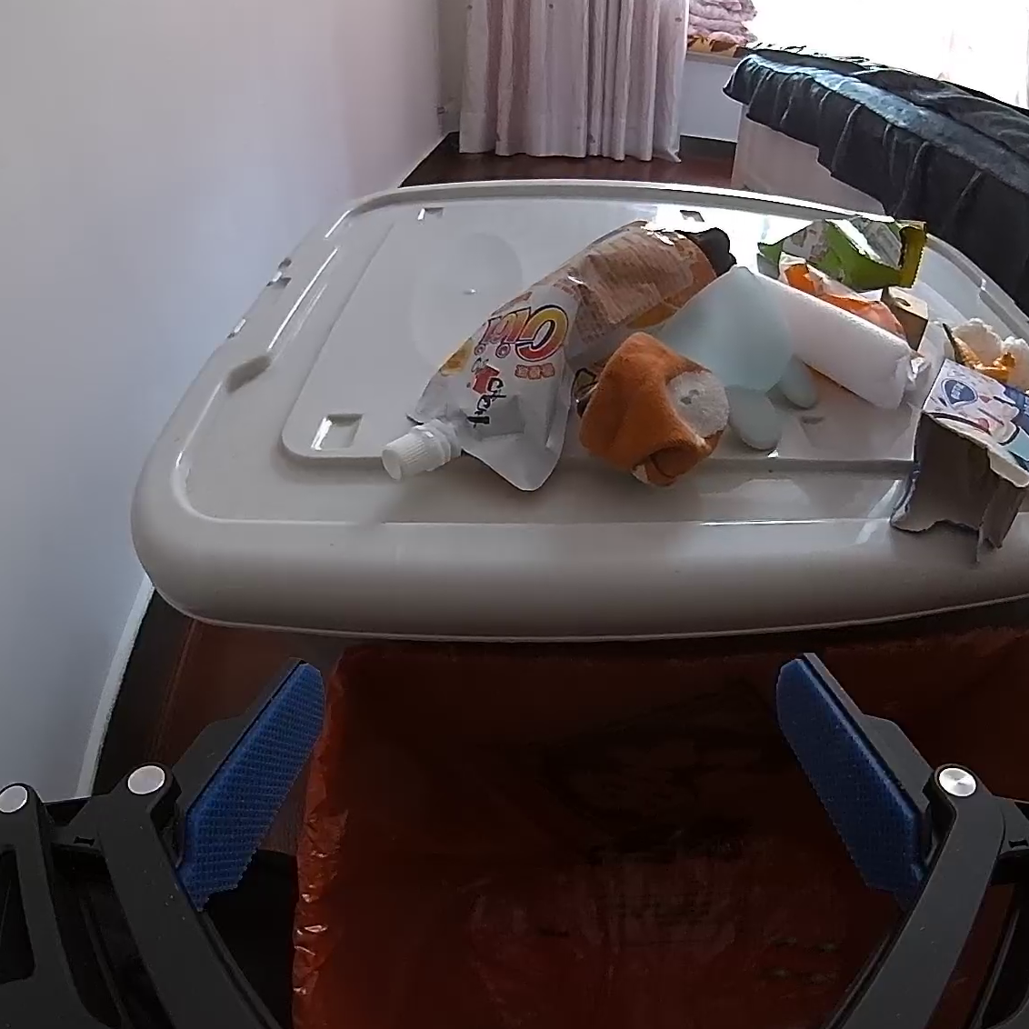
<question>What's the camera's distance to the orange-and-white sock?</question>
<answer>19.7 centimetres.</answer>
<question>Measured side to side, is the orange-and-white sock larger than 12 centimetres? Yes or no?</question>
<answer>No.</answer>
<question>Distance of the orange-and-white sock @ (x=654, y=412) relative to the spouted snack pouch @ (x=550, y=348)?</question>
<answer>5.1 centimetres.</answer>
